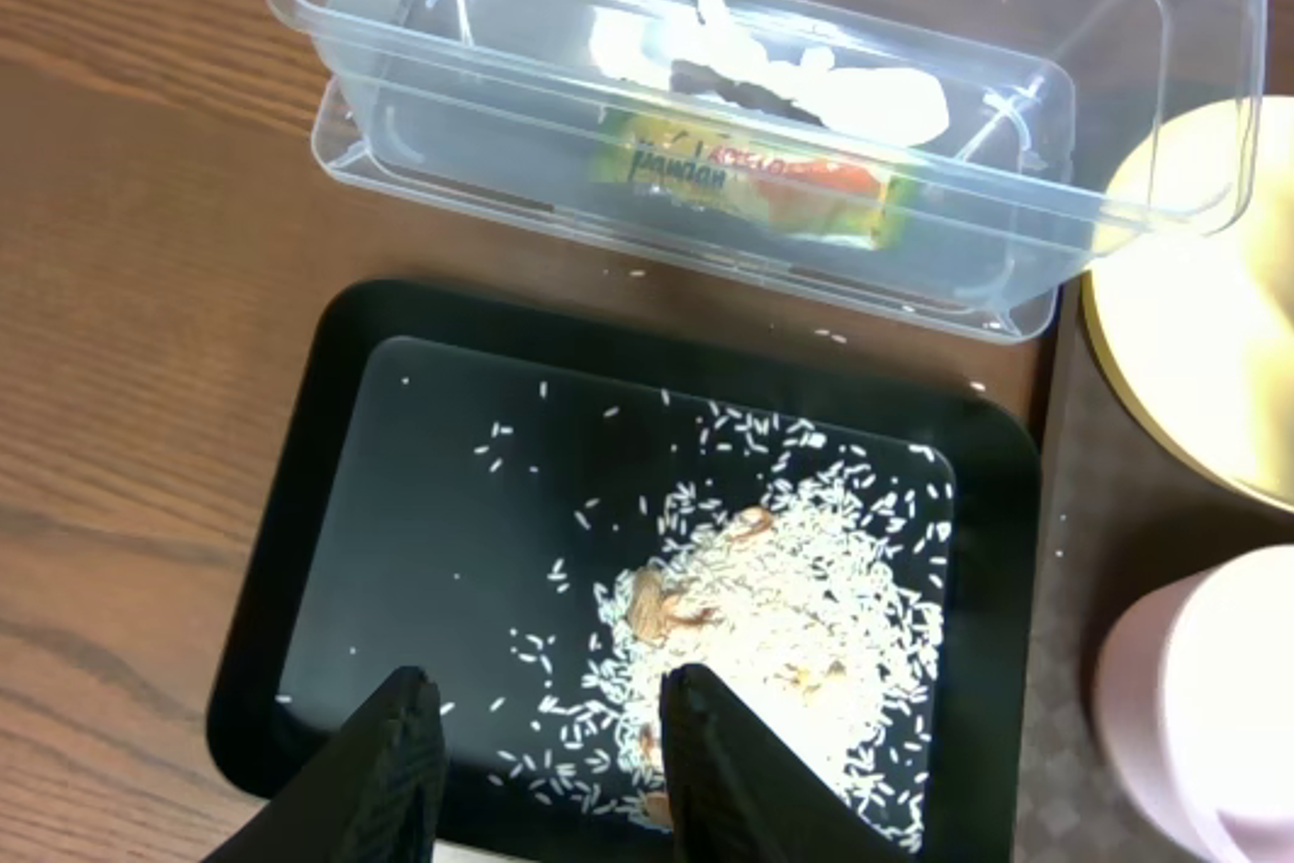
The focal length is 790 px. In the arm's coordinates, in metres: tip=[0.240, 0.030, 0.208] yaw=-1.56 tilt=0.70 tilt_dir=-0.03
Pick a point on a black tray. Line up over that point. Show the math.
Black tray: at (434, 361)
Going straight down, the gripper lands at: (519, 650)
Error right in the image ≈ -0.038 m
Error up in the image ≈ 0.115 m
Image right, in the arm's axes = (cos(yaw), sin(yaw)) = (cos(-1.56), sin(-1.56)) = (0.011, -1.000)
Image up, in the arm's axes = (-sin(yaw), cos(yaw)) = (1.000, 0.011)
Move = error right × image right + error up × image up = -0.038 × (0.011, -1.000) + 0.115 × (1.000, 0.011) = (0.115, 0.039) m
Target = tip + move = (0.240, 0.030) + (0.115, 0.039) = (0.355, 0.069) m
Distance to move = √(0.115² + 0.039²) = 0.121 m
Lined up before moving (within 0.02 m)? 0.121 ≥ 0.02, so no
